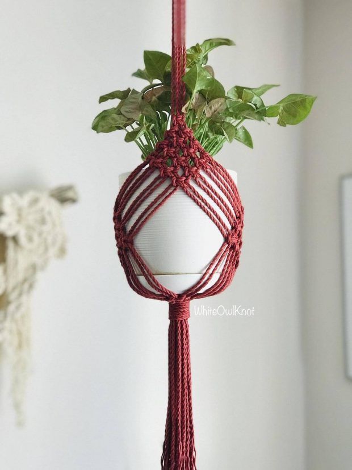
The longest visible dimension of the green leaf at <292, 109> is 6.5 cm.
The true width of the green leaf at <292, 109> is 3.7 cm.
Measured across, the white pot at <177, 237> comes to 14.7 cm.
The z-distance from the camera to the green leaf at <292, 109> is 89.1 cm.
